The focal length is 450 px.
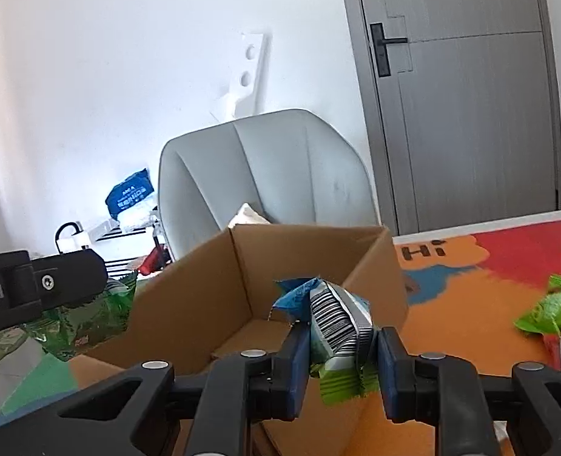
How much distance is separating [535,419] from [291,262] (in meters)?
0.306

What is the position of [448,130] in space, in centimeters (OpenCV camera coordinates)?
(68.3, -40.4, 174.4)

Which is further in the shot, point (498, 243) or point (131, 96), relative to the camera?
point (131, 96)

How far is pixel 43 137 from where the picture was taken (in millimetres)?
2123

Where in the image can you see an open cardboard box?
(268,274)

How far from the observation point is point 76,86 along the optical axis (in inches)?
78.53

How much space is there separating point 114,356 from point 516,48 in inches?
73.17

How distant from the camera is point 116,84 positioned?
76.77 inches

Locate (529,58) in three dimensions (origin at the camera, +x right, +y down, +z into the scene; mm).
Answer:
(1002, -707, 1566)

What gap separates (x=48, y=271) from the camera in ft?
0.382

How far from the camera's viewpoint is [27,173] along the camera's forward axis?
222.4 cm

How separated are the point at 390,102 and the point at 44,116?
5.630 feet

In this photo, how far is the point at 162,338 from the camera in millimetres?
318

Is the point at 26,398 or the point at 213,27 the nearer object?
the point at 26,398

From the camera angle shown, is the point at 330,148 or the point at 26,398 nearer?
the point at 26,398

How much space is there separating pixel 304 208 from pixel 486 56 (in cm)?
119.0

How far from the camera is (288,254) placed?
0.368 metres

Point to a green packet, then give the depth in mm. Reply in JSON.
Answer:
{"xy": [554, 307], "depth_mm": 285}

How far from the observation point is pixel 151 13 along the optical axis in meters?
1.808
